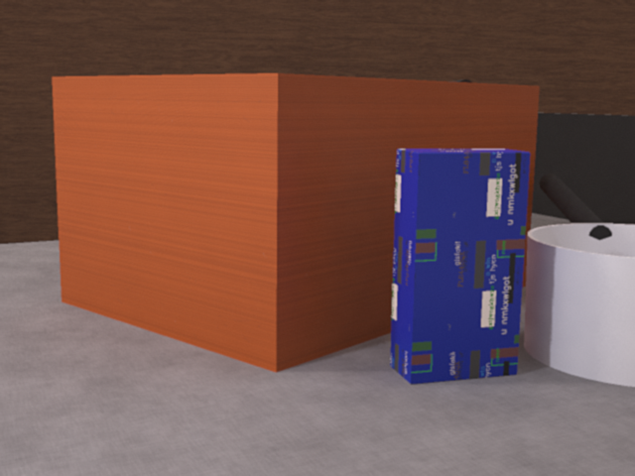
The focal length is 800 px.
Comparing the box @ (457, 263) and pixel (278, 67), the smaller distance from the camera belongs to the box @ (457, 263).
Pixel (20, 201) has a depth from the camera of 3572 mm.
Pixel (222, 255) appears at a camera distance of 621 mm.
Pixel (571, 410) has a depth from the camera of 532 mm.
